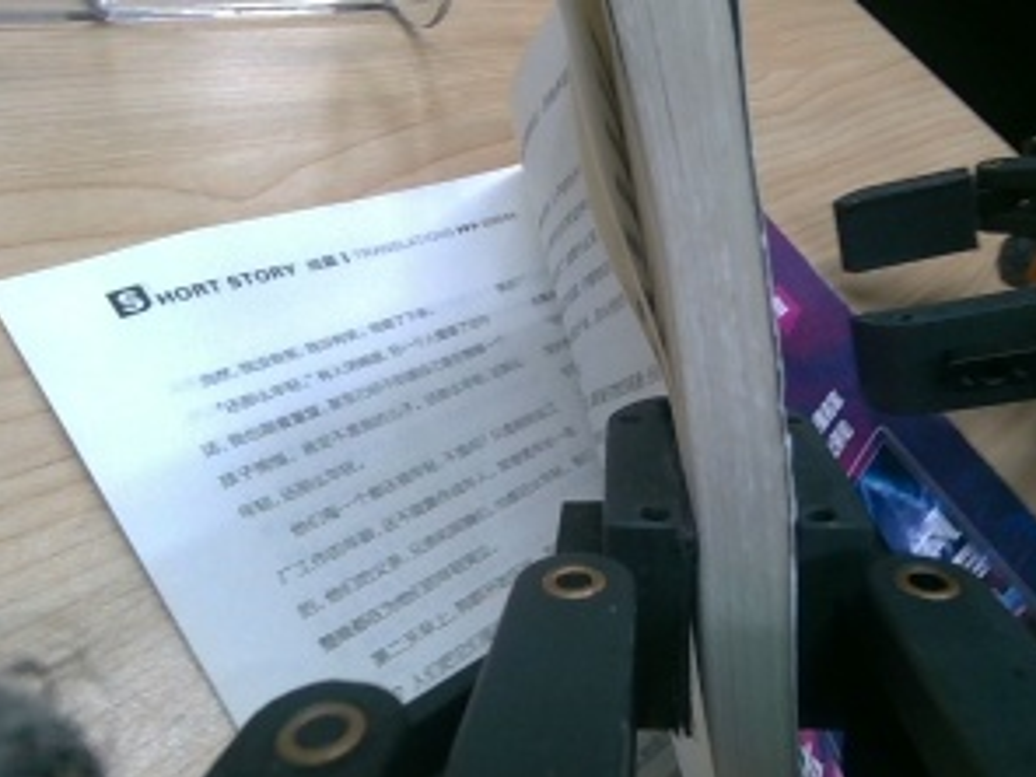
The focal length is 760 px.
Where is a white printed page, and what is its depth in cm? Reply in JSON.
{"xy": [316, 435], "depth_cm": 14.5}
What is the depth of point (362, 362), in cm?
15.7
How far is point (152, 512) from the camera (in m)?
0.126
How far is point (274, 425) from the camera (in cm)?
14.3
